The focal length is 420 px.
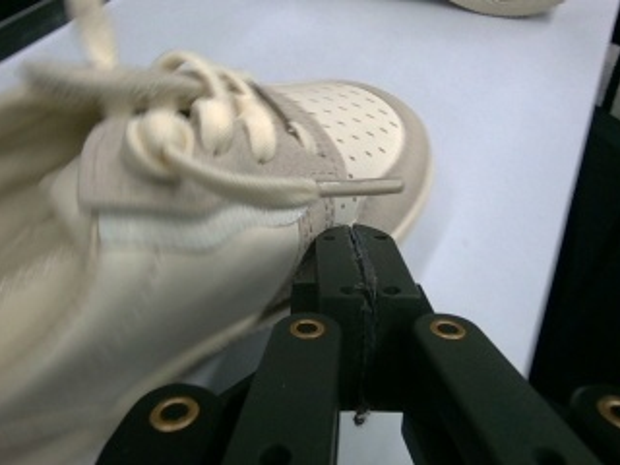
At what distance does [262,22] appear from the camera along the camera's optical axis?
0.707 ft

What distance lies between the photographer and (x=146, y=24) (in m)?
0.204

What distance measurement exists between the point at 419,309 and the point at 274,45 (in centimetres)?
17.1

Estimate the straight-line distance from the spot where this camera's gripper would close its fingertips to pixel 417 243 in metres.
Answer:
0.053

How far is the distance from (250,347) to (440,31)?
202mm

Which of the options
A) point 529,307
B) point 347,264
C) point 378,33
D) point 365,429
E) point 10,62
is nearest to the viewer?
point 347,264

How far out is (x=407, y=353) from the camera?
2.93 inches

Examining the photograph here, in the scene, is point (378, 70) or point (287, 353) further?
point (378, 70)

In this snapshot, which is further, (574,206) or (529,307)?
(574,206)

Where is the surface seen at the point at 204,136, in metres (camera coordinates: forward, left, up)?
(0.095, 0.024, 0.022)

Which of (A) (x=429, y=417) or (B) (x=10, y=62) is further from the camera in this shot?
(B) (x=10, y=62)

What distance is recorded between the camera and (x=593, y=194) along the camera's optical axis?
28.8 centimetres

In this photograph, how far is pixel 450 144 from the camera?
0.610 feet

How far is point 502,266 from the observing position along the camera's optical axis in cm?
15.6

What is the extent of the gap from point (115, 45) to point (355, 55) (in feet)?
0.371

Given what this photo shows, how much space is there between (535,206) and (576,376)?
0.405 ft

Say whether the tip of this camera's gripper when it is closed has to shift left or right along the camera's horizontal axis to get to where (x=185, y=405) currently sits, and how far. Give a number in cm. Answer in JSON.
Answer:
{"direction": "left", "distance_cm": 2.8}

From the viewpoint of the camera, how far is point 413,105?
19.6 centimetres

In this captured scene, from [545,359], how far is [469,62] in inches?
6.98

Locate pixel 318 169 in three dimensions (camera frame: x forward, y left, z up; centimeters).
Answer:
(11.4, -0.2, 1.7)

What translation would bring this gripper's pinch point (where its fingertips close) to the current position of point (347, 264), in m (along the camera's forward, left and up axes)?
(-0.023, 0.003, 0.001)

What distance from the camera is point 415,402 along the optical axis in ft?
0.242

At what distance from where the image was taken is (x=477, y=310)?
14.5 centimetres

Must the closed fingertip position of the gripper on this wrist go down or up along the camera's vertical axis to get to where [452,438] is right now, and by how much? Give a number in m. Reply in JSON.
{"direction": "down", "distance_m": 0.021}

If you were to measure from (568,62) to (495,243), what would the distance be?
0.138 m

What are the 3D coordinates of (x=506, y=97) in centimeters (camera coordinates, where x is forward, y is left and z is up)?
(20.7, -9.8, 6.7)

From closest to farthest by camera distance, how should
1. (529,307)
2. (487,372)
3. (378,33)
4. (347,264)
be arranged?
(487,372)
(347,264)
(529,307)
(378,33)
